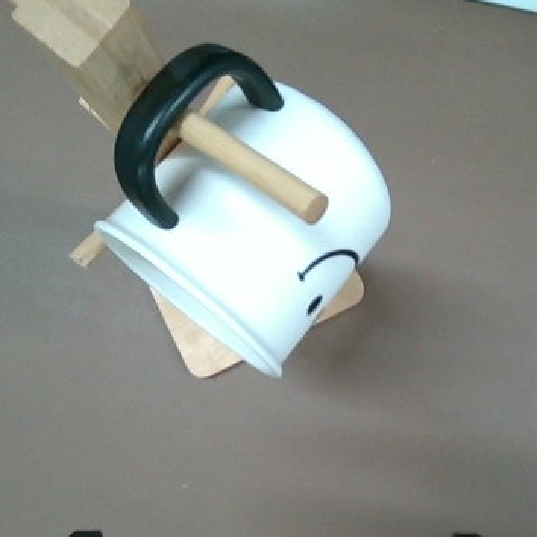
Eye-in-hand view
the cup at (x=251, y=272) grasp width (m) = 0.101
